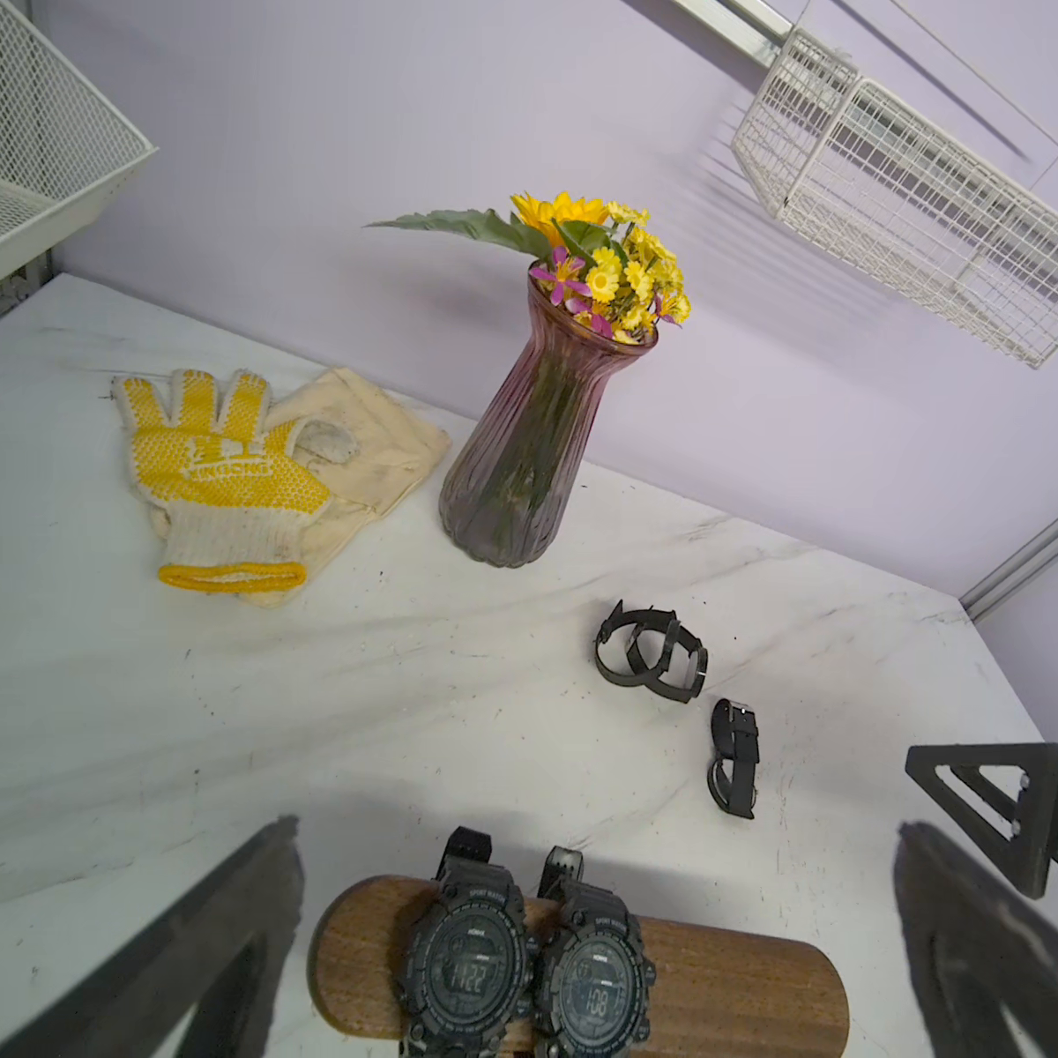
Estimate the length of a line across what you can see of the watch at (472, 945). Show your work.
Actual size ≈ 4.9 cm
Edge pixels: (411, 938), (536, 954)
Apparent size = √((536 − 411)² + (954 − 938)²) = 126 px
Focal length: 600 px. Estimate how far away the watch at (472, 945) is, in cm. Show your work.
Distance from the camera = focal length × actual size / apparent size = 600 × 4.9 / 126 = 23.3 cm
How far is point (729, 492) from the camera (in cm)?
74.1
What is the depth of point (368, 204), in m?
0.508
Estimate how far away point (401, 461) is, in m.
0.517
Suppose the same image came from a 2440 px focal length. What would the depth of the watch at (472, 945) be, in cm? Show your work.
Distance from the camera = focal length × actual size / apparent size = 2440 × 4.9 / 126 = 94.9 cm
